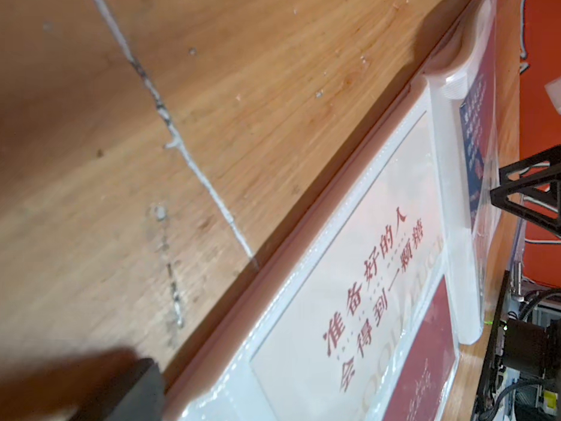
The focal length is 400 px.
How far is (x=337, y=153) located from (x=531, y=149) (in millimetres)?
681

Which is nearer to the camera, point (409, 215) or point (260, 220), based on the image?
point (260, 220)

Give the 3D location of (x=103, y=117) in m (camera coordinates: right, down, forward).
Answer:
(-0.035, -0.019, 0.089)

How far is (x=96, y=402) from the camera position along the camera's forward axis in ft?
0.300

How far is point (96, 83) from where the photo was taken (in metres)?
0.086

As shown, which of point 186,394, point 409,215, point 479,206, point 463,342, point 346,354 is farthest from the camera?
point 463,342

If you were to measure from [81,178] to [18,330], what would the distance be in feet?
0.088

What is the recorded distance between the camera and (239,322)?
0.127 meters

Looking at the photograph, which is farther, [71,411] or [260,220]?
[260,220]

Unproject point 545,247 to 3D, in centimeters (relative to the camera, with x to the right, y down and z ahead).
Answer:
(56.5, 7.7, 79.0)

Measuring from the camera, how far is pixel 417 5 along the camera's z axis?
20.3cm

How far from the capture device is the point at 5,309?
83 millimetres

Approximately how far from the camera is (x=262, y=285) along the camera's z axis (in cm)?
13.4

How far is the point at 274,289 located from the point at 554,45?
2.167 ft

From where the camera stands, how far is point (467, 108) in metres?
0.233

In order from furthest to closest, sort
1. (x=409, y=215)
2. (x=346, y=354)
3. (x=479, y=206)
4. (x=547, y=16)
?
(x=547, y=16) → (x=479, y=206) → (x=409, y=215) → (x=346, y=354)

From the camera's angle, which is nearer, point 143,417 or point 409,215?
point 143,417

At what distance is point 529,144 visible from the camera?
67.2 centimetres

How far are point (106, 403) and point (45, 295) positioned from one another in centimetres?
2.3

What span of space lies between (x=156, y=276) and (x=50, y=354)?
2.3 cm

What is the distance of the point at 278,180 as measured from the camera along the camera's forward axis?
13.4cm

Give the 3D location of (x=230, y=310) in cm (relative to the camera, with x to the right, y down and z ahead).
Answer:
(-1.3, 2.6, 12.8)
